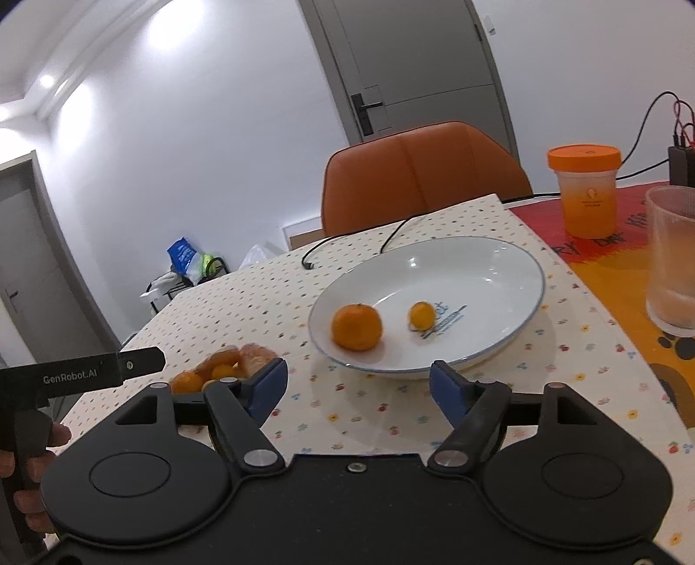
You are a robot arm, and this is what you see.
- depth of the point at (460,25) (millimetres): 1214
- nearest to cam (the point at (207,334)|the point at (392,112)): point at (207,334)
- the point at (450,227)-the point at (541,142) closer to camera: point at (450,227)
